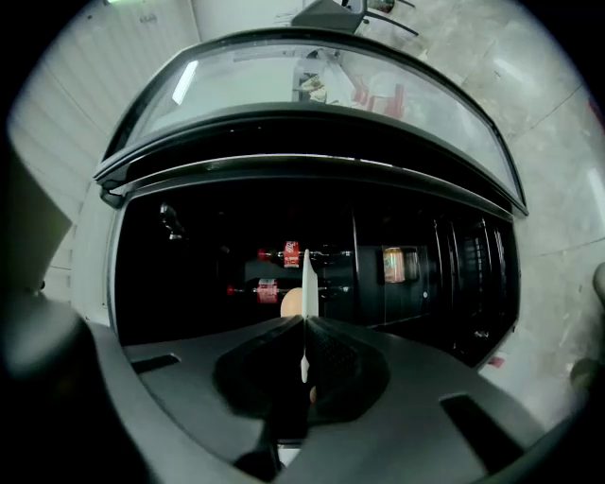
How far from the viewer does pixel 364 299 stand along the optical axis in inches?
16.15

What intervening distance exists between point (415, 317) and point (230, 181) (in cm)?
67.1

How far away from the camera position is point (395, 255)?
0.42 metres

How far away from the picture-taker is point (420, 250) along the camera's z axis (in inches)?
17.63

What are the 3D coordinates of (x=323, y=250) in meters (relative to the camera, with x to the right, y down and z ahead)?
(0.041, 0.011, 0.321)

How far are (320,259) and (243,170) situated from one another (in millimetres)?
242

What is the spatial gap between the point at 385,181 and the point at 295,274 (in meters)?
0.28

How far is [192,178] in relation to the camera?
143mm

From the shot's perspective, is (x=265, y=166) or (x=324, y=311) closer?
(x=265, y=166)

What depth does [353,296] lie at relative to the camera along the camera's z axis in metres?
0.37

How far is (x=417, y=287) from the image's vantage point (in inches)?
17.28

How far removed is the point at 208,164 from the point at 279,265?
23.4 cm

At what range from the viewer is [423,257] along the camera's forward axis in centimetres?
44.7

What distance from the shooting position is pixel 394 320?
0.42m

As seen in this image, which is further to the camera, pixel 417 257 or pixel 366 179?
pixel 417 257

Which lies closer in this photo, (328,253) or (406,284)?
(328,253)

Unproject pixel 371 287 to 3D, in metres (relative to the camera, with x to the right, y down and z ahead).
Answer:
(0.209, 0.134, 0.417)

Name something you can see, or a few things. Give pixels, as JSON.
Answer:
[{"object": "egg", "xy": [293, 302]}, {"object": "plate", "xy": [304, 279]}]
